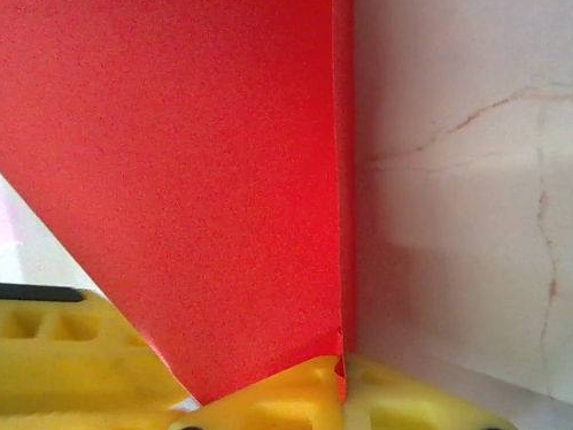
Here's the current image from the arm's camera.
1. The red sheet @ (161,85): nearer than 5in to the end effector's fingertips?
yes
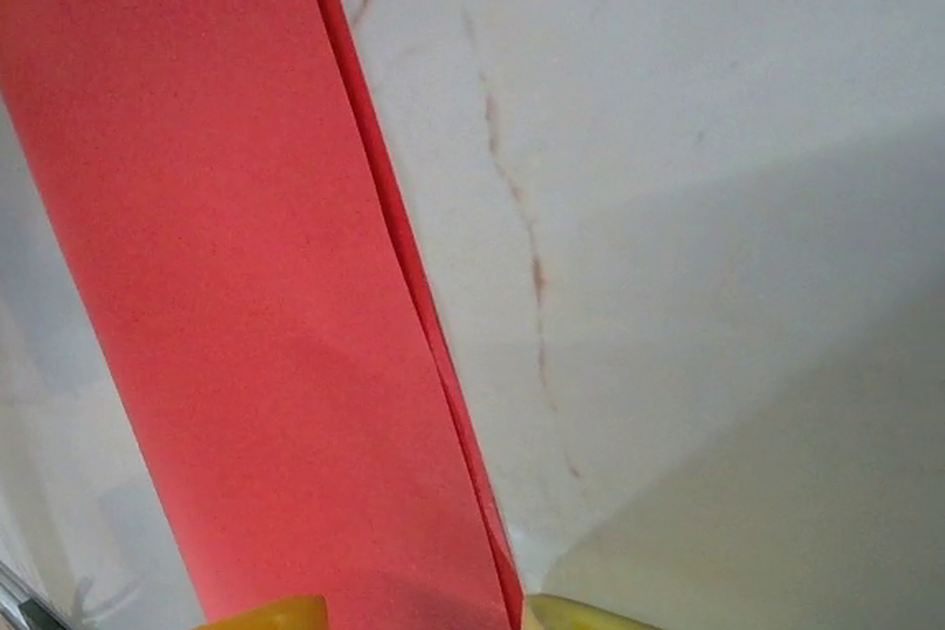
2. The red paper sheet @ (188,136): nearer than 5in to the end effector's fingertips?
yes
